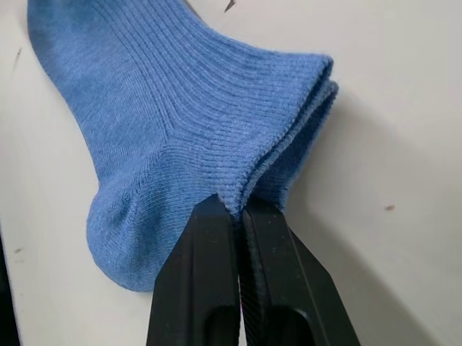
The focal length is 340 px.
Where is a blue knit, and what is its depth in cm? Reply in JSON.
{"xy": [190, 113], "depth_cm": 12.1}
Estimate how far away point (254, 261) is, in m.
0.066
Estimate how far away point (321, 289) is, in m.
0.062
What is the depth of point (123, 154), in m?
0.139
